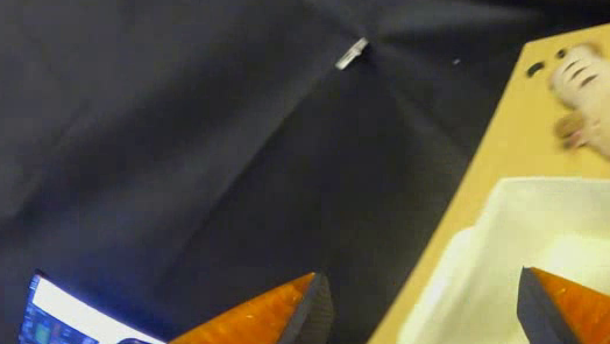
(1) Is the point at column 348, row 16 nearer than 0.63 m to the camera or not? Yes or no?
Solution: No
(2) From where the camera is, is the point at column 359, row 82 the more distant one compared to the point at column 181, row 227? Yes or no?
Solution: Yes
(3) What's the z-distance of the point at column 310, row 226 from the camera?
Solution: 0.963 m
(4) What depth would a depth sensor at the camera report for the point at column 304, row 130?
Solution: 0.979 m
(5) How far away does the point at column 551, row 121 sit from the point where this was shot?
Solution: 0.550 m
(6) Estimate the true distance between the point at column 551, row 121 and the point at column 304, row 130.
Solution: 0.601 m
